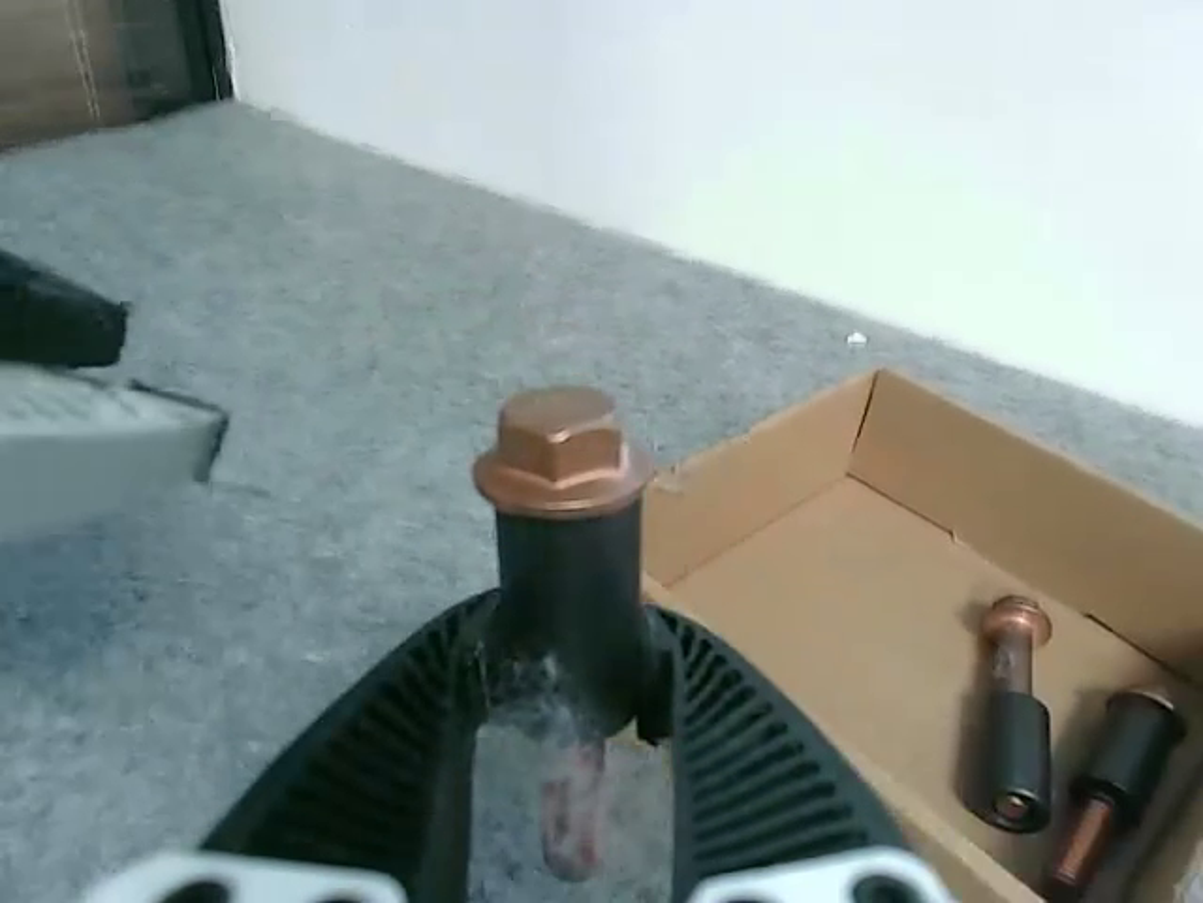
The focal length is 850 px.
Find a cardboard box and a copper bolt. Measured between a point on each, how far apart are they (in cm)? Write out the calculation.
Cardboard box: pixel (841, 537), depth ~ 31.3 cm
Copper bolt: pixel (561, 461), depth ~ 8.9 cm
Gap in the image plane ~ 9.2 cm
Depth gap = 31.3 - 8.9 = 22.4 cm
Total distance = sqrt(gap in the image plane**2 + depth gap**2) = sqrt(9.2**2 + 22.4**2) = 24.2 cm
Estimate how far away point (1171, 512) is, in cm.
25.6
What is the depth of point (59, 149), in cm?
59.4
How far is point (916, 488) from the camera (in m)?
0.32
